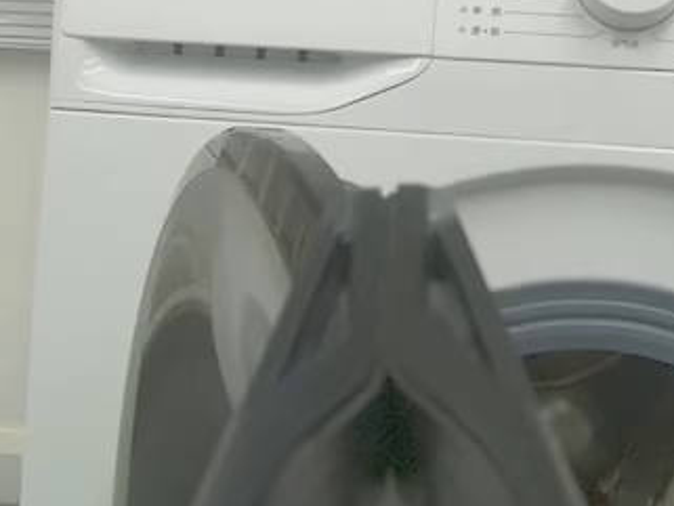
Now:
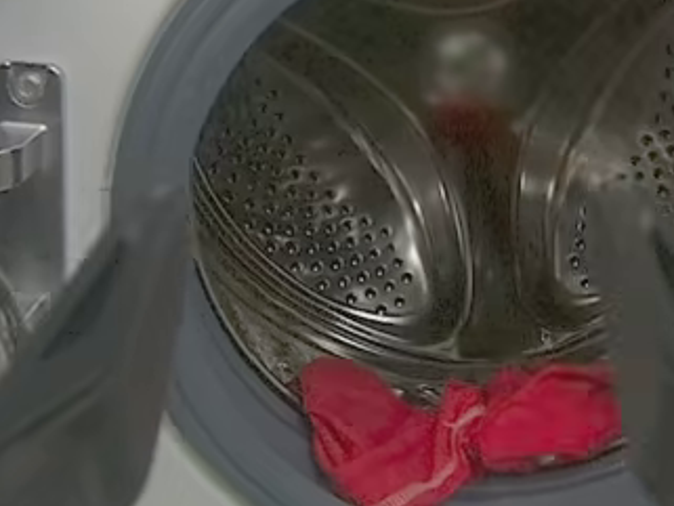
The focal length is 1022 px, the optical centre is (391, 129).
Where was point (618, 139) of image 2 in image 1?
out of view
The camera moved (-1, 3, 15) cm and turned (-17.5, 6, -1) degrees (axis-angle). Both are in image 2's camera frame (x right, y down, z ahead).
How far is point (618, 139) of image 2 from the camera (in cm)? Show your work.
Match in image 1: out of view, so can't triangulate
Depth ≈ 77.2 cm
